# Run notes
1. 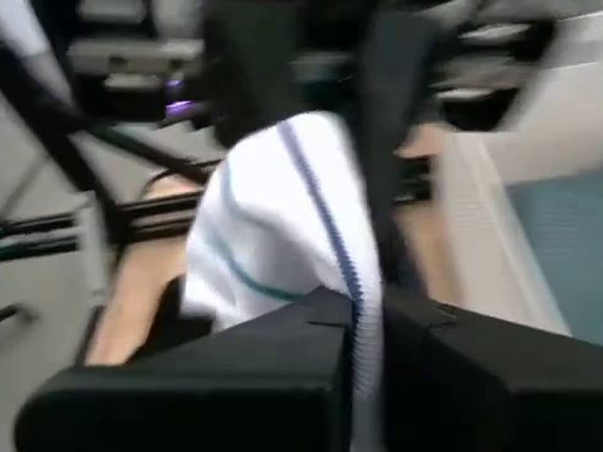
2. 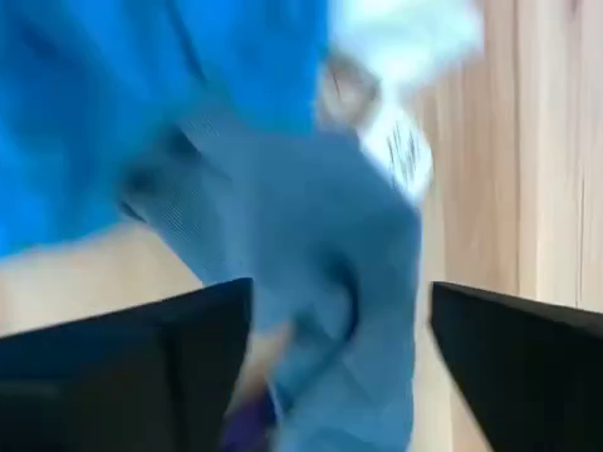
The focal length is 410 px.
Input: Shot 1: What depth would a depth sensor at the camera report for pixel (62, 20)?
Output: about 14.2 centimetres
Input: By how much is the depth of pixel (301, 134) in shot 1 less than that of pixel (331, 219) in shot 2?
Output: 5.7 centimetres
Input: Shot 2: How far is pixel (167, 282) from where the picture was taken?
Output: about 16.9 centimetres
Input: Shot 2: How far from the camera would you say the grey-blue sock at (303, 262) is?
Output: about 16.4 centimetres
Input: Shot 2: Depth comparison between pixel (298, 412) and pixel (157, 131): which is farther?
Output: pixel (298, 412)
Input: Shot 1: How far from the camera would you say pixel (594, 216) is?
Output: about 38.1 centimetres
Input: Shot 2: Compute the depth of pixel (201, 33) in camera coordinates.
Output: about 12.2 centimetres
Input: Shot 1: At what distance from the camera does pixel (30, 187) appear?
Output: about 256.5 centimetres
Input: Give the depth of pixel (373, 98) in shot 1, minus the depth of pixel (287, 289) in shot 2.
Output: -4.4 centimetres
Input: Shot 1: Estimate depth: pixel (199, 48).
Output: about 13.8 centimetres
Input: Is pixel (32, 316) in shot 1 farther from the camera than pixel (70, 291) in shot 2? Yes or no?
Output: yes
